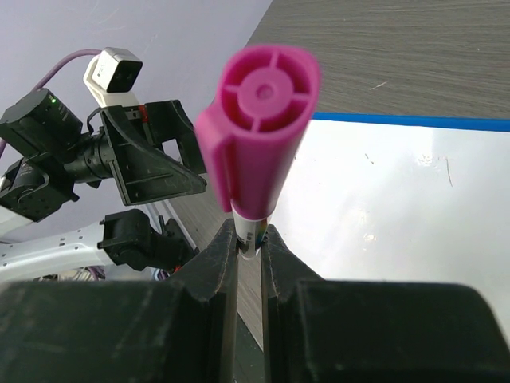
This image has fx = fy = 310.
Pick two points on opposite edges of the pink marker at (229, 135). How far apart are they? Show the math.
Actual span: about 1.9 cm
Endpoints: (196, 122), (291, 160)
Apparent span = sqrt((291 - 196)^2 + (160 - 122)^2) = 102 px
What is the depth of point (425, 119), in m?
0.194
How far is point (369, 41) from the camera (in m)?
0.457
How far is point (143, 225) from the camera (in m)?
0.527
